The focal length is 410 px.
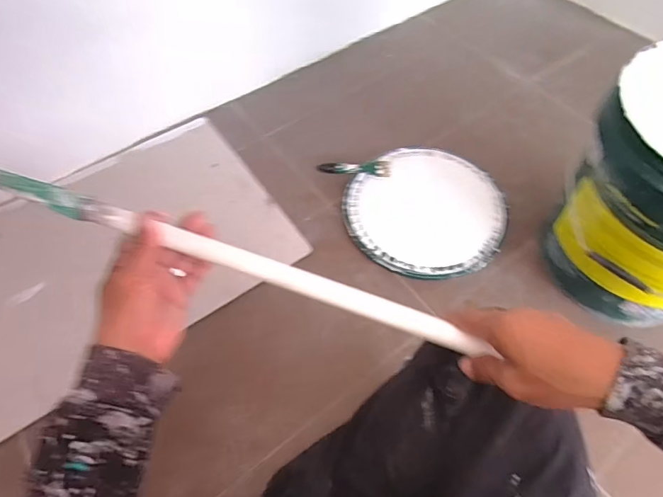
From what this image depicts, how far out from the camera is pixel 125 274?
1.232 ft

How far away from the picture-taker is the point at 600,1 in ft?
4.172

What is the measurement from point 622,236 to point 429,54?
0.789 m

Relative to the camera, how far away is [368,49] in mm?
1169

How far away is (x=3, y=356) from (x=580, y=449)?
1.050 meters

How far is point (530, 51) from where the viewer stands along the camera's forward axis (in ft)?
3.518

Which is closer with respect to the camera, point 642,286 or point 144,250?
point 144,250

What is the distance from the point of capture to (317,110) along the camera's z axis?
3.290 feet

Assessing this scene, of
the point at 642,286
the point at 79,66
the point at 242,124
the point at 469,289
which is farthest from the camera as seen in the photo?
the point at 79,66

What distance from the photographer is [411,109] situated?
96.2cm

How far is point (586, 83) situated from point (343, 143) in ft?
1.954

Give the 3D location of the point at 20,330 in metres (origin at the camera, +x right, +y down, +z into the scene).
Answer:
(-0.665, 0.175, 0.916)

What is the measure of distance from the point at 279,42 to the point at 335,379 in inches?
67.01

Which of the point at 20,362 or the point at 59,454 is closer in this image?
the point at 59,454

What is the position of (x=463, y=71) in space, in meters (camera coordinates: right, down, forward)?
(0.353, -0.474, 1.096)

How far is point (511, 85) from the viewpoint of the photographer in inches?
41.60

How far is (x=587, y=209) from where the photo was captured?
0.584 m

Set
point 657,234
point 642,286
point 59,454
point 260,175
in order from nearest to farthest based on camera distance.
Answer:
1. point 59,454
2. point 657,234
3. point 642,286
4. point 260,175

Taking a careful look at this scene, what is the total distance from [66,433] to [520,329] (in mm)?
351

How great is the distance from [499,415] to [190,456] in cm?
43.7

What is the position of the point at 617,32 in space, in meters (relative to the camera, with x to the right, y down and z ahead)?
(0.717, -0.543, 1.015)

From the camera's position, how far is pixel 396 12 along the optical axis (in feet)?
7.125

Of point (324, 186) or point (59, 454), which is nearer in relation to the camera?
point (59, 454)
